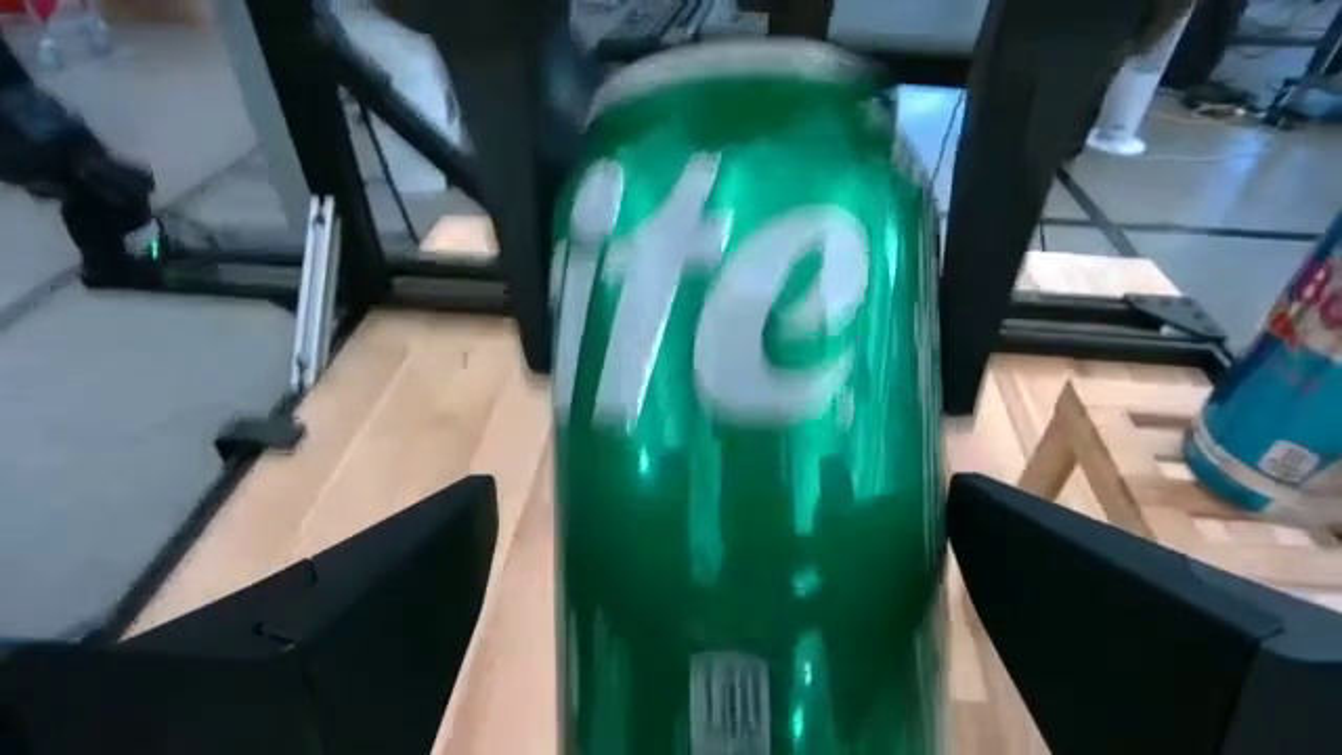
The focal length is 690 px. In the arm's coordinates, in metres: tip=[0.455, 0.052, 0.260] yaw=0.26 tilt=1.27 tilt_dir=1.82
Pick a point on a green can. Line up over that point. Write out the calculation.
Green can: pixel (747, 380)
Going straight down, the gripper lands at: (733, 498)
Offset right in the picture ≈ 0.000 m
Offset up in the picture ≈ -0.004 m
Picture right, in the arm's axes = (cos(yaw), sin(yaw)) = (cos(0.26), sin(0.26)) = (0.966, 0.257)
Picture up, in the arm's axes = (-sin(yaw), cos(yaw)) = (-0.257, 0.966)
Move = offset right * picture right + offset up * picture up = 0.000 * (0.966, 0.257) + (-0.004) * (-0.257, 0.966) = (0.001, -0.004) m
Target = tip + move = (0.455, 0.052) + (0.001, -0.004) = (0.456, 0.048) m
Length of the move = sqrt(0.001^2 + (-0.004)^2) = 0.004 m
Lined up before moving (within 0.02 m)? 0.004 < 0.02, so yes
